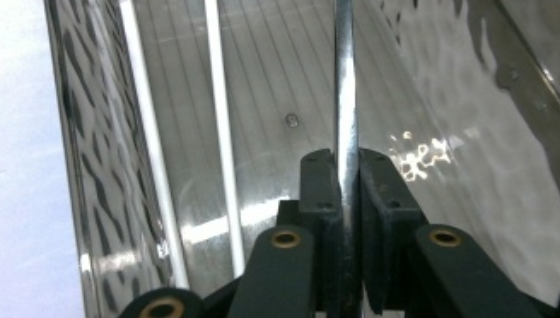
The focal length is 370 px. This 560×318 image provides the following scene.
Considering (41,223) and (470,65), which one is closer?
(470,65)

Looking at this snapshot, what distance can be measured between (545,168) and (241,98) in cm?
14.1

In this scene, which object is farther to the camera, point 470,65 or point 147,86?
point 147,86

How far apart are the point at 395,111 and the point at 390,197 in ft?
0.419

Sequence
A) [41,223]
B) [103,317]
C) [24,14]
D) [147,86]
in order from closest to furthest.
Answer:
[103,317] < [41,223] < [147,86] < [24,14]

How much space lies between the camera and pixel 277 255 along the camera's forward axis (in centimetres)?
6.7

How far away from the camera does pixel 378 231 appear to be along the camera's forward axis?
0.251ft

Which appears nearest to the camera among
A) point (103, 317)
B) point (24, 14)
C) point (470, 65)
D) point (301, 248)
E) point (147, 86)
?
point (301, 248)

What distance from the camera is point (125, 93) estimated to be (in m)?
0.186

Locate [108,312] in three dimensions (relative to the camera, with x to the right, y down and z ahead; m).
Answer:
(-0.043, 0.039, 0.098)

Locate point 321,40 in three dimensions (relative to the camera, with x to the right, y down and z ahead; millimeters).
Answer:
(25, -68, 211)

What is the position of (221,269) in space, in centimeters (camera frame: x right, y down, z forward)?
(-2.5, 4.8, 16.6)

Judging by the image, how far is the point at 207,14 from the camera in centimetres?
21.4

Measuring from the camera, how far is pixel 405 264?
0.073m

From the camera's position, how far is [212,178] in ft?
0.594

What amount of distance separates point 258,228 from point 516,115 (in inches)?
4.65

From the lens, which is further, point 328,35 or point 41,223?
point 328,35

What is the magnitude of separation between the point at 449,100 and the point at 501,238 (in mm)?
70

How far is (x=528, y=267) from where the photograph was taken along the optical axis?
15.2 centimetres

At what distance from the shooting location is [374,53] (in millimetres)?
208

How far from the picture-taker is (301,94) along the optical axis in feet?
0.651

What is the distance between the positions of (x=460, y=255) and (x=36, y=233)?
0.177m

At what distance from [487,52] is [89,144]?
0.149 meters
